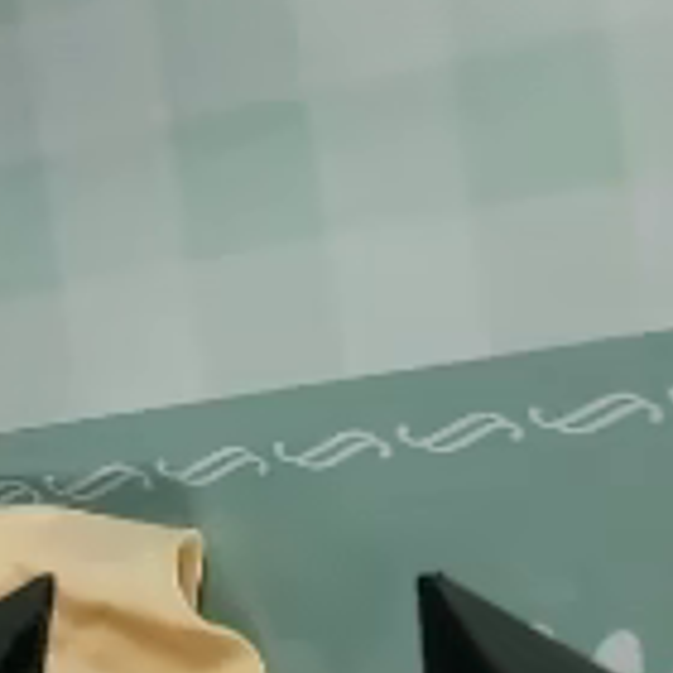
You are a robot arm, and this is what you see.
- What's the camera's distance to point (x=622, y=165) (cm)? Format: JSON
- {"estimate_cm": 30}
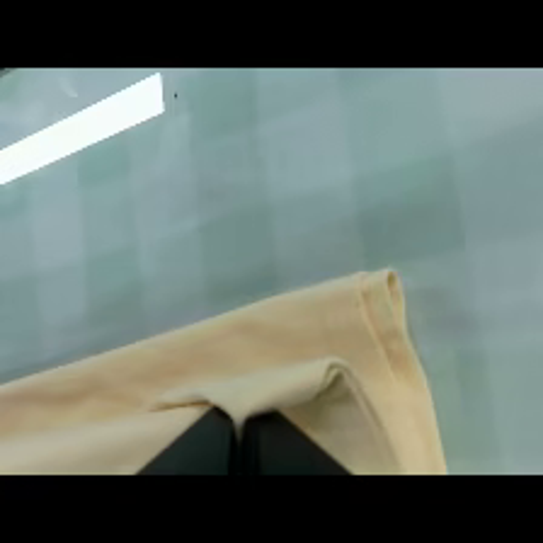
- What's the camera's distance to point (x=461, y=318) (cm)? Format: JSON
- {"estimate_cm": 21}
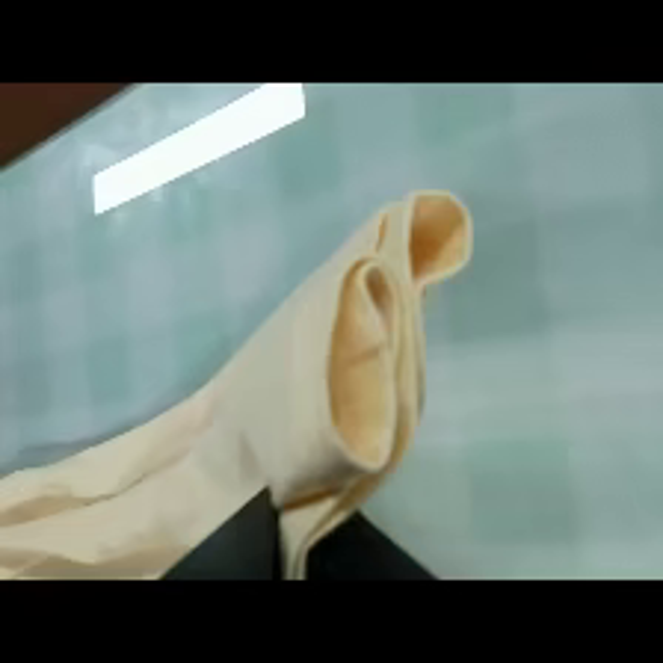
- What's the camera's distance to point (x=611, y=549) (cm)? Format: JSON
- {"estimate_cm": 23}
